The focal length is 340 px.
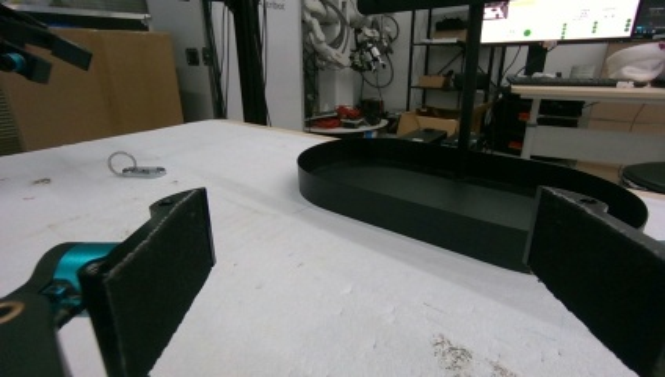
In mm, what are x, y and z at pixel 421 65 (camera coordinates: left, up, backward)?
(-849, 1174, -3213)

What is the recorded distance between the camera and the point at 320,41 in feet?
9.132

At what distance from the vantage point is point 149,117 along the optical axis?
75.18 inches

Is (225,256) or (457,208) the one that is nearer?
(225,256)

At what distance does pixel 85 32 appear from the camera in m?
1.608

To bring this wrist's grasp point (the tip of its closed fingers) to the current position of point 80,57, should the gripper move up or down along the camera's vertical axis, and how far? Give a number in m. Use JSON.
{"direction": "up", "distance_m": 0.166}

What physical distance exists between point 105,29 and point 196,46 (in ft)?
1.681

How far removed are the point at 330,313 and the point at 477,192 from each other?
0.703ft

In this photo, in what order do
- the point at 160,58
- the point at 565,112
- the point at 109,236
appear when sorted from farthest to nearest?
1. the point at 160,58
2. the point at 565,112
3. the point at 109,236

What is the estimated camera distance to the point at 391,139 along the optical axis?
1.333ft

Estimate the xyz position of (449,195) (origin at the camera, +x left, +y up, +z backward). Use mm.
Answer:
(-113, -6, -326)

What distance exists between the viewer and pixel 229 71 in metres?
1.864

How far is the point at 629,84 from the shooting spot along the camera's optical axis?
115.1cm

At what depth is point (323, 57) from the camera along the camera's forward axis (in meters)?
2.859

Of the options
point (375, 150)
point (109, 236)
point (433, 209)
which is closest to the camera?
point (433, 209)

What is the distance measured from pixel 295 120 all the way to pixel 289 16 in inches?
31.46

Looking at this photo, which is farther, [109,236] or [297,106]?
[297,106]

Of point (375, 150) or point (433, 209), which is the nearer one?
point (433, 209)

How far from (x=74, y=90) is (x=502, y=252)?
2026 millimetres

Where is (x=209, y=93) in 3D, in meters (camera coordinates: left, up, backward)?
(0.822, 0.646, -2.288)

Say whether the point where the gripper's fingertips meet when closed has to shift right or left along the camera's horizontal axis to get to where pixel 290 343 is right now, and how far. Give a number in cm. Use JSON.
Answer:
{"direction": "left", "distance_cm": 2.9}

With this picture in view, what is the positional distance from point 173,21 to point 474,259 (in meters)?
2.631

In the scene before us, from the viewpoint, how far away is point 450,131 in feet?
7.459

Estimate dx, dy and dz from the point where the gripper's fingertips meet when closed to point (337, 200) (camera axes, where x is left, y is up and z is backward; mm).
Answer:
(3, -1, -180)

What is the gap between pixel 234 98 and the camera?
1.956 meters

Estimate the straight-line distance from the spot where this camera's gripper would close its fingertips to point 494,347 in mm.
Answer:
109

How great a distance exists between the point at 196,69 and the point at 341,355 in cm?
248.0
